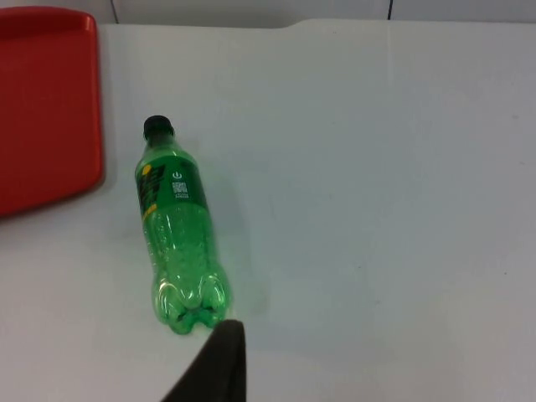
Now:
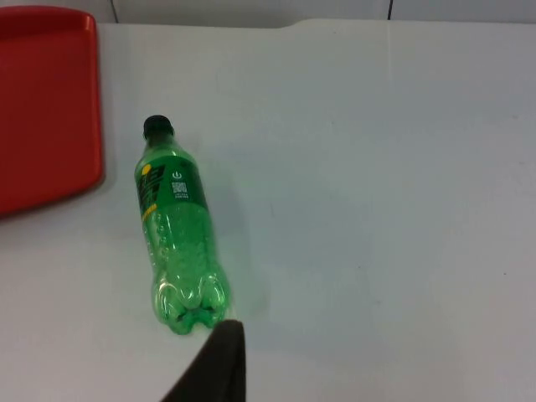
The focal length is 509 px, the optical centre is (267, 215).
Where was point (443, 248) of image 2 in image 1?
[443, 248]
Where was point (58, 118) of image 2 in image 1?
[58, 118]
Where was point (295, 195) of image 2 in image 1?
[295, 195]
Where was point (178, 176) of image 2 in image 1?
[179, 176]
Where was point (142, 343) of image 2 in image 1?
[143, 343]
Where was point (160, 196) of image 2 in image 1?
[160, 196]
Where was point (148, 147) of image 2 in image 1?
[149, 148]
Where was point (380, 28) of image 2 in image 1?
[380, 29]
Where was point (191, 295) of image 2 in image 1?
[191, 295]
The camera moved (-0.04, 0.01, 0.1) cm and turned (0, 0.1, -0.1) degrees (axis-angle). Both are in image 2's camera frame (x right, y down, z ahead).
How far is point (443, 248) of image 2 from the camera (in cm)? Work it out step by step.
Same point in image 1: (443, 248)
Lens distortion: small
Without the rotation = (443, 248) rotated by (0, -0.1, 0.1) degrees = (442, 248)
Parallax in x = 442 - 443 = -1 px, too small to triangulate
Depth by eye ≈ 47.6 cm
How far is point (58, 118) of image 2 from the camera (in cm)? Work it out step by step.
Same point in image 1: (58, 118)
Lens distortion: small
Without the rotation = (58, 118) rotated by (0, -0.1, 0.1) degrees = (57, 118)
Parallax in x = 57 - 58 = -1 px, too small to triangulate
Depth by eye ≈ 60.2 cm
